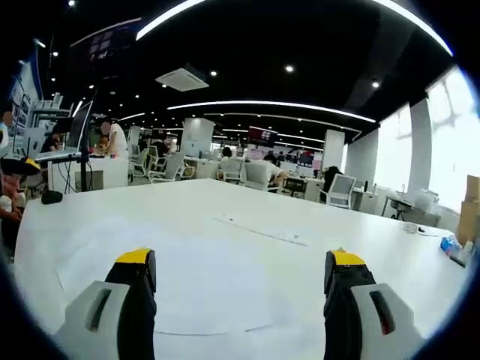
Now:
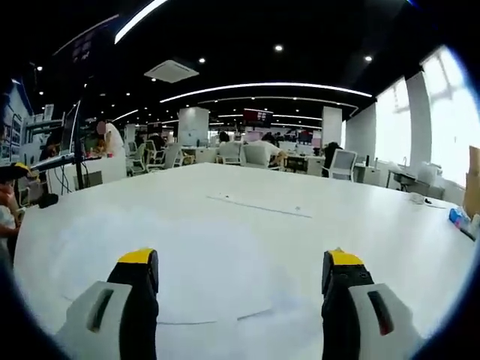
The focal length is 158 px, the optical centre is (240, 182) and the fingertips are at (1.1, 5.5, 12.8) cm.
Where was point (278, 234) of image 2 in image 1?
[278, 260]
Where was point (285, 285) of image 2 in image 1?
[283, 306]
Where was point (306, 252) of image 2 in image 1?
[303, 278]
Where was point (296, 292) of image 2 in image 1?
[294, 313]
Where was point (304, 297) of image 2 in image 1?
[302, 317]
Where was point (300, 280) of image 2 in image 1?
[298, 303]
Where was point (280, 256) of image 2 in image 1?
[279, 281]
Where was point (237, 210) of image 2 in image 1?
[238, 232]
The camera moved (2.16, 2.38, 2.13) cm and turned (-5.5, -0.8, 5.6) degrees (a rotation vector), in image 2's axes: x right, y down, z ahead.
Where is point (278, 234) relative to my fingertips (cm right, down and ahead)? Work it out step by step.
Same point in image 1: (278, 260)
Lens distortion: too large to triangulate
Estimated depth ≈ 27.2 cm
Right of the camera ≈ 7.0 cm
Down from the camera ≈ 9.5 cm
Offset = (right, down, depth) − fingertips = (7.0, 9.5, 27.2) − (1.1, 5.5, 12.8) = (5.9, 4.0, 14.4) cm
Between the fingers? no
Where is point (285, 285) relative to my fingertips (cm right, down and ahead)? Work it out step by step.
Same point in image 1: (283, 306)
Lens distortion: too large to triangulate
Estimated depth ≈ 15.5 cm
Right of the camera ≈ 5.4 cm
Down from the camera ≈ 12.4 cm
Offset = (right, down, depth) − fingertips = (5.4, 12.4, 15.5) − (1.1, 5.5, 12.8) = (4.3, 6.9, 2.7) cm
Between the fingers? no
